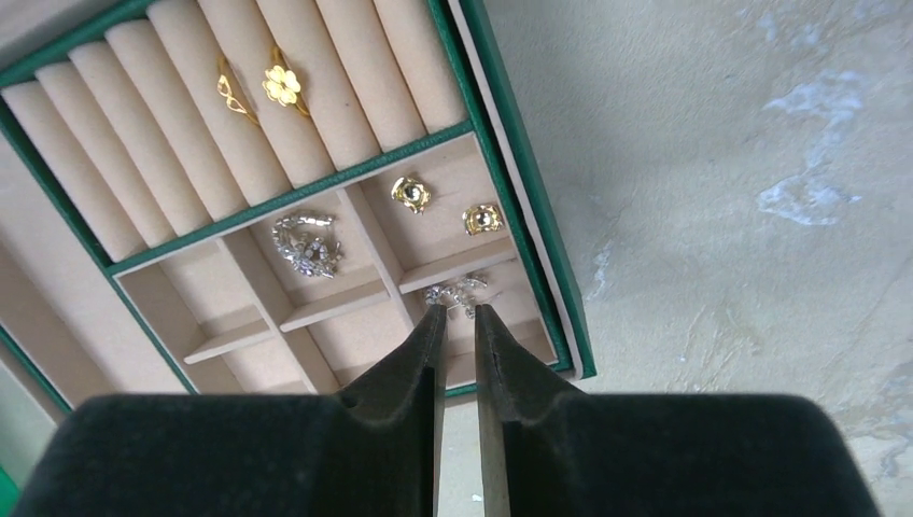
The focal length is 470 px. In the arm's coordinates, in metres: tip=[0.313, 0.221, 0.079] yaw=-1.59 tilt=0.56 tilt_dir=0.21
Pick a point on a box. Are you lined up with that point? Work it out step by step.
Box: at (172, 175)
Going straight down, the gripper lands at: (468, 289)
Error right in the picture ≈ -0.097 m
Error up in the picture ≈ 0.041 m
Picture right, in the arm's axes = (cos(yaw), sin(yaw)) = (cos(-1.59), sin(-1.59)) = (-0.019, -1.000)
Picture up, in the arm's axes = (-sin(yaw), cos(yaw)) = (1.000, -0.019)
Move = error right * picture right + error up * picture up = -0.097 * (-0.019, -1.000) + 0.041 * (1.000, -0.019) = (0.043, 0.096) m
Goal = tip + move = (0.313, 0.221) + (0.043, 0.096) = (0.356, 0.317) m
Length of the move = sqrt(0.043^2 + 0.096^2) = 0.105 m
Lined up (within 0.02 m)? 0.105 >= 0.02, so no
